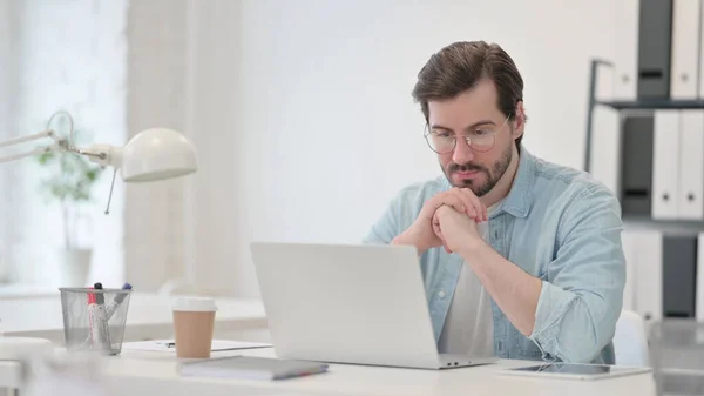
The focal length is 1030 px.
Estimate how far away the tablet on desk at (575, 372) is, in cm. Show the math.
Edges: (509, 368), (648, 372)
Real span ≈ 19.1 cm
Apparent span = √((648 - 509)² + (372 - 368)²) = 139 px
Distance = focal length × real span / apparent span = 1030 × 19.1 / 139 = 141.5 cm
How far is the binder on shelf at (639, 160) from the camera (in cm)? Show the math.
Edges: (638, 115), (634, 216)
Real span ≈ 30.1 cm
Apparent span = √((638 - 634)² + (216 - 115)²) = 101 px
Distance = focal length × real span / apparent span = 1030 × 30.1 / 101 = 307.0 cm
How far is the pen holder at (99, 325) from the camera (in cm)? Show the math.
Edges: (59, 290), (131, 291)
Real span ≈ 11.1 cm
Apparent span = √((131 - 59)² + (291 - 290)²) = 72 px
Distance = focal length × real span / apparent span = 1030 × 11.1 / 72 = 158.8 cm
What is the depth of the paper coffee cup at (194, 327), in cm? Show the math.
Edges: (194, 297), (194, 358)
Real span ≈ 9.3 cm
Apparent span = 358 - 297 = 61 px
Distance = focal length × real span / apparent span = 1030 × 9.3 / 61 = 157.0 cm
